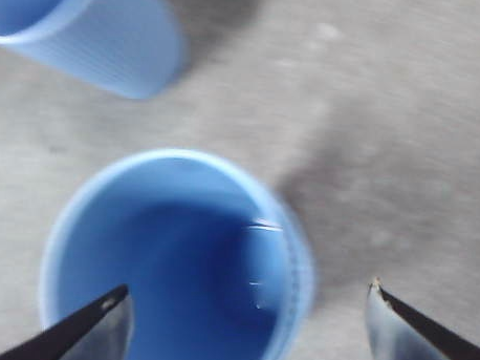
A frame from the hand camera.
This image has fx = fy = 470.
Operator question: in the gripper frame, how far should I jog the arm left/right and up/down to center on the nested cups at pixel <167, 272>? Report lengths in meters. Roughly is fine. Shift 0.04 meters left and 0.03 meters down.
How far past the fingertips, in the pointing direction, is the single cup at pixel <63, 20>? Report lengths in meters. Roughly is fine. 0.10 meters along the approach axis.
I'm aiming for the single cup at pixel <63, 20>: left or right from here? Hmm, left.
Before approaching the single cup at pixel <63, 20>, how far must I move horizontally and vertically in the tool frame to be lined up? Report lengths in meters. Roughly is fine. Go 0.08 meters left and 0.07 meters up.
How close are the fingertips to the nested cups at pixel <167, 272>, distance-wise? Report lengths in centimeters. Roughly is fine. It's 8 centimeters.
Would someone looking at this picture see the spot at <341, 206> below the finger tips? No.
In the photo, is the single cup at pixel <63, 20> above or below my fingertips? In the photo, the single cup at pixel <63, 20> is above the fingertips.
